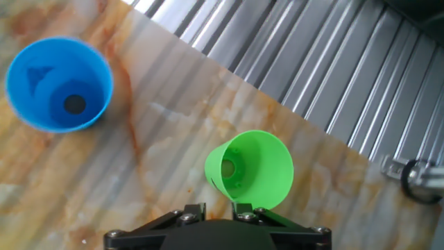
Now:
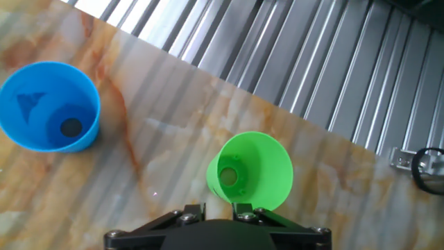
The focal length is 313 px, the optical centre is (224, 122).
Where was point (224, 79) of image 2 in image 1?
[232, 71]
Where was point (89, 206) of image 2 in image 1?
[86, 185]
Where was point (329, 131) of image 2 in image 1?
[328, 134]
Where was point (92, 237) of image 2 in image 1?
[86, 216]
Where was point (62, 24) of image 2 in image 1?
out of view
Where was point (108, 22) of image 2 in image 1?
[123, 0]
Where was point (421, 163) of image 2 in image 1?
[410, 174]
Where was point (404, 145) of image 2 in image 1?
[396, 152]
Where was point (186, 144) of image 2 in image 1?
[188, 133]
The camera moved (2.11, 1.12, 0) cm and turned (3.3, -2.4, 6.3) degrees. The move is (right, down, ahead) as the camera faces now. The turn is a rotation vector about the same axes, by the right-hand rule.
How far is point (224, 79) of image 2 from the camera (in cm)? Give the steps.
Match in image 1: (232, 71)
Lens distortion: small
Corrected for the turn = (232, 71) rotated by (-3.3, 2.4, -6.3) degrees = (240, 88)
Shift in x = 240 - 224 = 16 px
Pixels from centre = 240 - 224 = 16 px
Depth = (focal length · move right - pixels from centre · move ahead) / shift = (313 · 2.11 - 16 · 0) / 16 = (660.43 - 0) / 16 = 660.43 / 16 = 41.3 cm
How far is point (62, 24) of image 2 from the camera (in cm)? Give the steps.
Match in image 1: out of view, so can't triangulate
Depth by eye ≈ 36.1 cm
